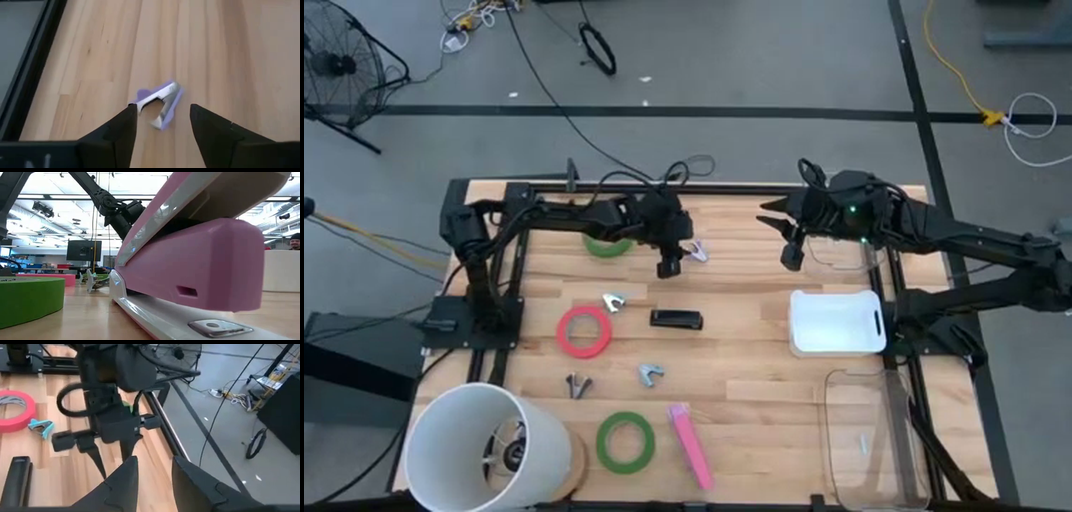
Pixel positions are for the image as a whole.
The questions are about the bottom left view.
camera-to-table at column 155, row 473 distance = 0.48 m.
the surface at column 198, row 401 z-depth = 2.30 m.
lens-to-surface at column 298, row 411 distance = 2.07 m.
lens-to-surface at column 266, row 426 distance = 2.36 m.
the surface at column 175, row 424 or the surface at column 237, row 361 in front = The surface at column 175, row 424.
distance from camera to the surface at column 196, row 363 = 2.48 m.
